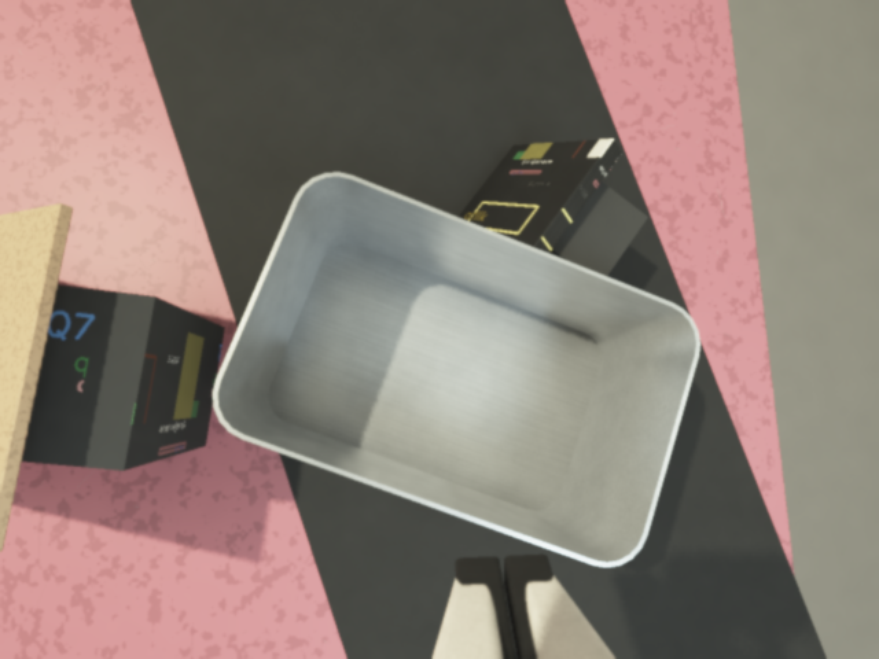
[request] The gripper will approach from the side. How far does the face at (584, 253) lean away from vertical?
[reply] around 90 degrees
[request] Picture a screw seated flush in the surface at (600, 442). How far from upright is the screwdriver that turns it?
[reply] around 90 degrees
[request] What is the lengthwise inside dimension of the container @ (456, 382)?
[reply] around 17cm
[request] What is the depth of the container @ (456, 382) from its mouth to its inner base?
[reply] around 9cm
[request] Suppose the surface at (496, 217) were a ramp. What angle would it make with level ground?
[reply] around 56 degrees
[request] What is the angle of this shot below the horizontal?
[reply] around 80 degrees
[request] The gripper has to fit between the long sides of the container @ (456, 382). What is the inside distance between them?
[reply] around 11cm
